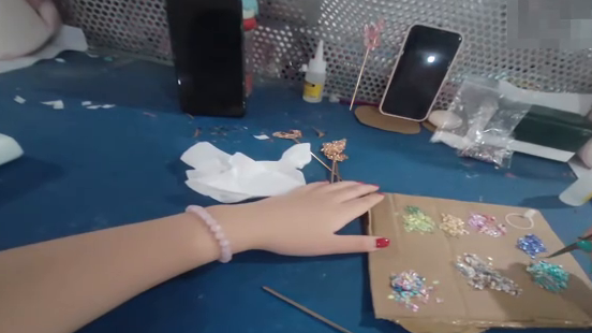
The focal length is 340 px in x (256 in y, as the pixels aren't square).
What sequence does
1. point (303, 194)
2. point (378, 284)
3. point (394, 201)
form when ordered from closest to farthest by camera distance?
point (378, 284) → point (303, 194) → point (394, 201)

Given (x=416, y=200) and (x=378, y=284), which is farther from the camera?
(x=416, y=200)

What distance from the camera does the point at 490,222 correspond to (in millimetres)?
311

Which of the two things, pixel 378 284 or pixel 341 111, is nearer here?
pixel 378 284

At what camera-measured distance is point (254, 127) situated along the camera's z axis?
1.525 feet

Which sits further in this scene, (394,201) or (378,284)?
(394,201)

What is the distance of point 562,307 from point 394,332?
144 mm

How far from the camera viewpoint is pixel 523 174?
0.430 m

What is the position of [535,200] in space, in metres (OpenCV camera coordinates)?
(0.286, 0.050, 0.368)

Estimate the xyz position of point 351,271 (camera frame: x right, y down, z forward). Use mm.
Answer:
(43, 108, 245)

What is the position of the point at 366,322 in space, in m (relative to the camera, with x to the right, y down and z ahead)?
(0.047, 0.141, 0.204)

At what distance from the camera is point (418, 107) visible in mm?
520

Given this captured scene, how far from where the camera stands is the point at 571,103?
47.3cm

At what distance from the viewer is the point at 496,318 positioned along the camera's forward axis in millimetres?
200

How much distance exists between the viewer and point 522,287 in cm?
23.2

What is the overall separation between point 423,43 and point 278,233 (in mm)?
411

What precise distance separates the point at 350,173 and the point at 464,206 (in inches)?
5.21

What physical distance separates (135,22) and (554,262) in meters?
0.686

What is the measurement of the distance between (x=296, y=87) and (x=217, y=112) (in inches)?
8.04

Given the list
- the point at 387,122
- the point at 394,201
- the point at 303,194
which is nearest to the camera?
the point at 303,194

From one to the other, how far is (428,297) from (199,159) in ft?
0.860

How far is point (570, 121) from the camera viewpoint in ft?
1.579

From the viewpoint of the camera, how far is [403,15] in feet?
4.358
